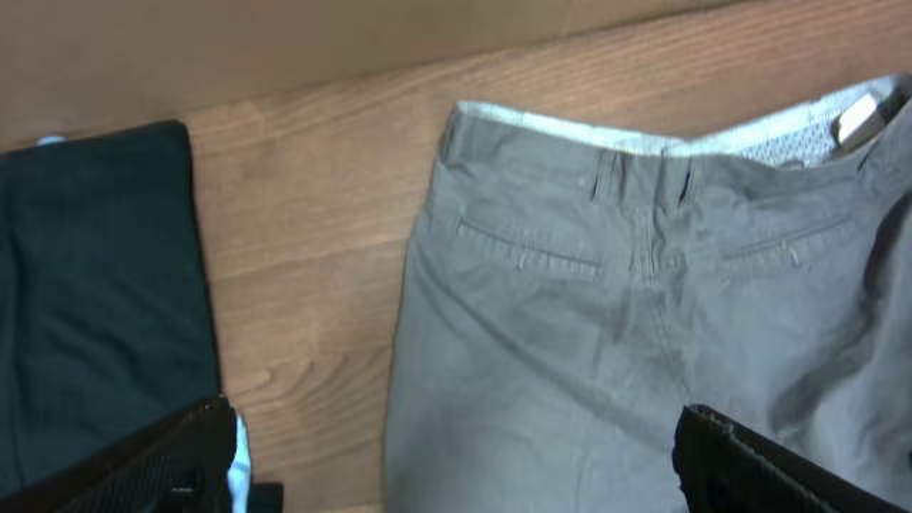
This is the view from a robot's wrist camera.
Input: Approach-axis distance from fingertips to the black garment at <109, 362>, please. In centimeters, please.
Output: 22.6 centimeters
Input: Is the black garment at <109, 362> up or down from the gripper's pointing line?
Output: down
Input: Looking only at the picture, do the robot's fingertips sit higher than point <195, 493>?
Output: yes
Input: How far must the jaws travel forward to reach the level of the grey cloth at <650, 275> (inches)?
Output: 11.4 inches
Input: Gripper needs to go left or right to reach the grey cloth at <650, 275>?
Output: right
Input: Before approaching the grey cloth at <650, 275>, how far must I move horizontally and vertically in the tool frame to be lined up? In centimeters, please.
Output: right by 17.0 centimeters, down by 12.2 centimeters
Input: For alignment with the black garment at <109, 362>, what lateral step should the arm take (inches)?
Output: left by 11.2 inches
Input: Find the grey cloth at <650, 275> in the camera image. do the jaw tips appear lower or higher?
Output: lower
